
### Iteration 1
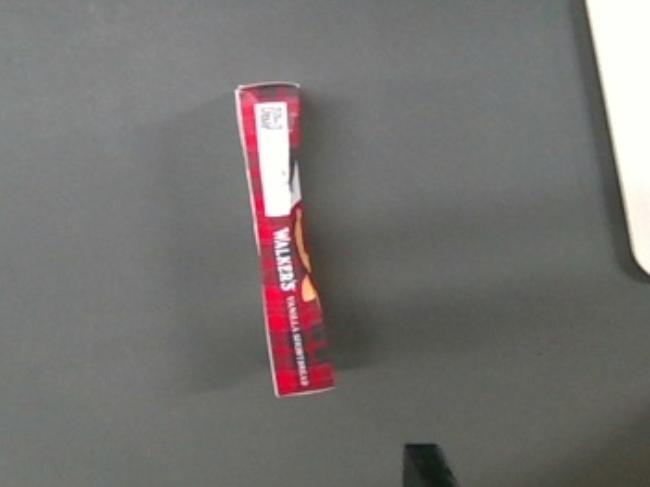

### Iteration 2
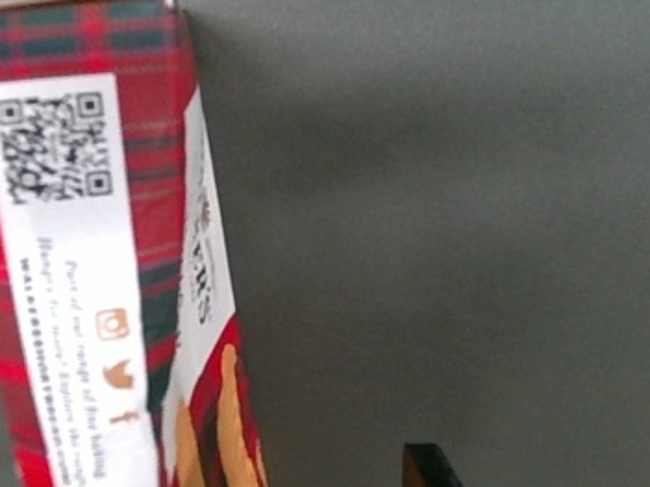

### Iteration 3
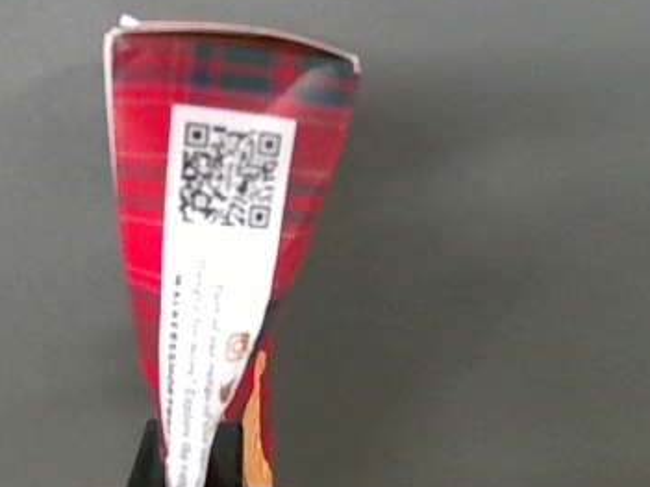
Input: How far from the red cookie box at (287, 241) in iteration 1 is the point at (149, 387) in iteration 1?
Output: Best guess: 21.2 cm.
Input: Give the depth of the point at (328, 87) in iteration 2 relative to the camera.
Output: It's about 20.7 cm away.
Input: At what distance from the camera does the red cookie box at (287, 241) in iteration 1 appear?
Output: Its depth is about 46.8 cm.
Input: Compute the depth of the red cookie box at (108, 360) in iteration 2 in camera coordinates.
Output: The camera is 10.3 cm from the red cookie box at (108, 360) in iteration 2.
